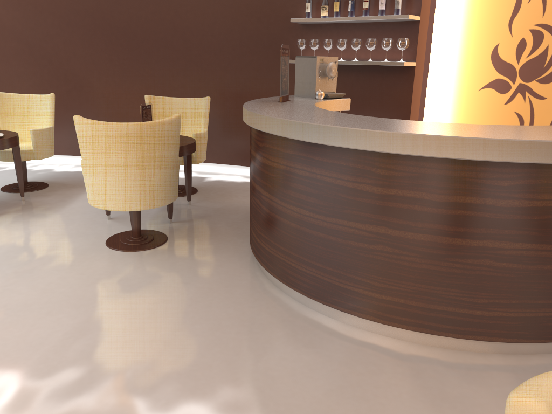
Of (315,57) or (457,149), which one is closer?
(457,149)

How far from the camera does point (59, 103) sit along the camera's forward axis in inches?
249

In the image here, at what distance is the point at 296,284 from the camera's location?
283 centimetres

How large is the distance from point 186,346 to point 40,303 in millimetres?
1020

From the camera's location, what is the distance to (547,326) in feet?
7.69

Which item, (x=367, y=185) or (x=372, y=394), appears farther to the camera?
(x=367, y=185)

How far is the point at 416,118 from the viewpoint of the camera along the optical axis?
502cm

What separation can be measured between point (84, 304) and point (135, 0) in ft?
14.3

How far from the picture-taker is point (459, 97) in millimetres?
5273

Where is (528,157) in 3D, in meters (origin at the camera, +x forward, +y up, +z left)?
(2.04, 0.21, -1.08)

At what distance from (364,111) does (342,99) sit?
1.23m

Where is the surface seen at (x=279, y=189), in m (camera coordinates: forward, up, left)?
(2.82, 0.10, -0.02)

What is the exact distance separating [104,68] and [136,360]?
4.84 meters

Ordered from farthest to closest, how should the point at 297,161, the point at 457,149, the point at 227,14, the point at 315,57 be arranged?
the point at 227,14 > the point at 315,57 > the point at 297,161 > the point at 457,149

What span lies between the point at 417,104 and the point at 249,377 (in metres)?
3.68

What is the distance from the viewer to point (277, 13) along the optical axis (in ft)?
17.8

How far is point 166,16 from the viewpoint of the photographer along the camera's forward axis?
5837 mm

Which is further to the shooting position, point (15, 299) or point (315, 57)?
point (315, 57)

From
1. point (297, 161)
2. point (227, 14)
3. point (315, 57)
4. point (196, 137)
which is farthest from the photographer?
point (227, 14)

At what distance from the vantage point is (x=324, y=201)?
8.34 ft

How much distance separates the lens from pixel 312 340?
2508mm

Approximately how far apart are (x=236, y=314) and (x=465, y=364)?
1234mm

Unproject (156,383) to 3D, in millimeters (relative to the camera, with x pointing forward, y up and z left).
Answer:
(2152, -795, 540)
